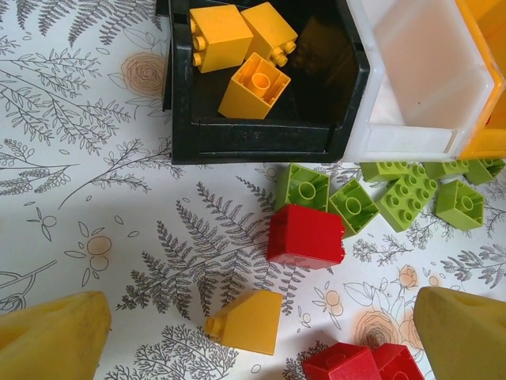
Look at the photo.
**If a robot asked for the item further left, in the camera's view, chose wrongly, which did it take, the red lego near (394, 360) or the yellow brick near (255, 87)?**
the red lego

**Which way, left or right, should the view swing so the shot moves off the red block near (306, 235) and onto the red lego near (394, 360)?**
right

